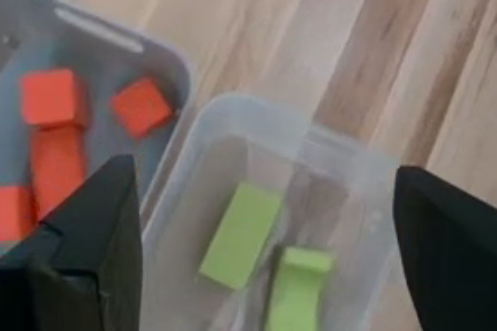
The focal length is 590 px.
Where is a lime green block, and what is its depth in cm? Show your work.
Pixel: (252, 212)
Edge pixels: (219, 283), (264, 190)
Size in the image = sqrt((264 - 219)^2 + (283 - 190)^2) = 103 px
Actual size ≈ 6.4 cm
Distance = focal length * actual size / size in the image = 590 * 6.4 / 103 = 36.7 cm
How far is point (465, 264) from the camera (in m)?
0.08
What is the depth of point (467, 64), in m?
0.44
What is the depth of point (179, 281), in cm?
37.5
